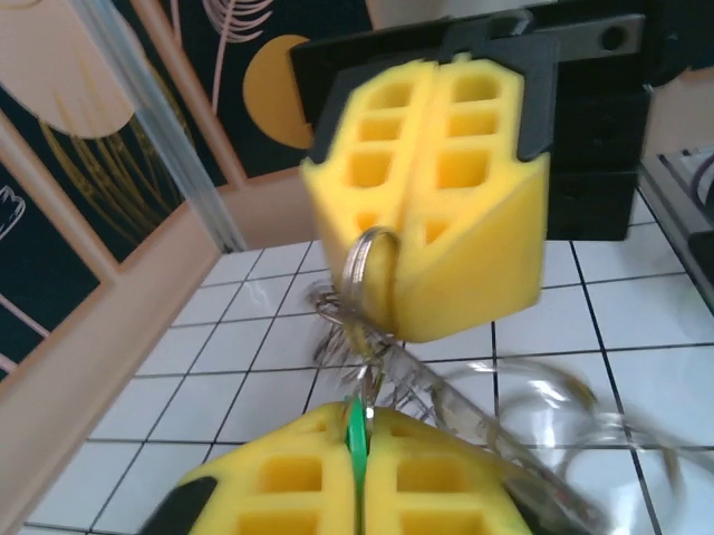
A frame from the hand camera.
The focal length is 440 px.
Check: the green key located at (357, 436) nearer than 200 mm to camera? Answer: Yep.
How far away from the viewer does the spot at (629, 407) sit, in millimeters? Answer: 364
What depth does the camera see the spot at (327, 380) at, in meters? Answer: 0.50
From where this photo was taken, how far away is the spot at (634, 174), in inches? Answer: 5
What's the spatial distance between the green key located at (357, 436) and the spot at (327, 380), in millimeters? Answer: 436
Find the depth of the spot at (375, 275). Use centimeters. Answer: 7
